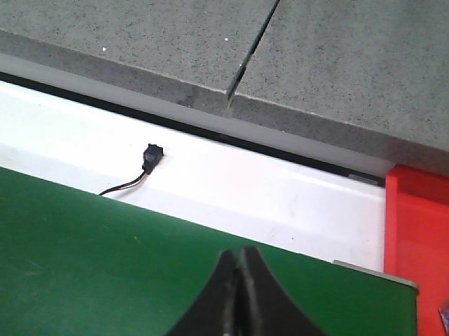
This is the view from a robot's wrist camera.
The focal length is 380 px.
Left or right of the gripper: the small black connector seen at (154, 153)?
Left.
How should I move, left or right, to get my gripper in line with the red tray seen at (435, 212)?
Right.
Suppose you drive the end effector forward by 20 centimetres. Would you still come up short of the small black connector seen at (154, 153)?
Yes.
From the tips of the fingers, how far forward along the approach axis is the red tray?
34 centimetres.
